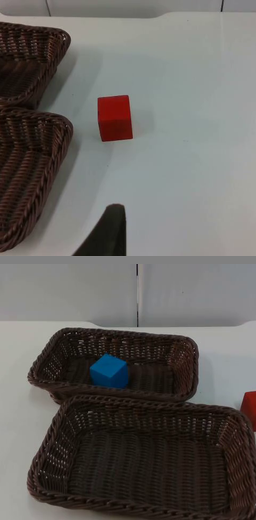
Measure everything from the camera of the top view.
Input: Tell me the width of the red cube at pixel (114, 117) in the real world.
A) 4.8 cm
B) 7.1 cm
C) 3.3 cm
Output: A
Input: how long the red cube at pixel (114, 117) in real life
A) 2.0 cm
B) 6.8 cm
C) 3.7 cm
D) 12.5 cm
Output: B
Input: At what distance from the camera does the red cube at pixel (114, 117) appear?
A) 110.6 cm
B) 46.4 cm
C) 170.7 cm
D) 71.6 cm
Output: B
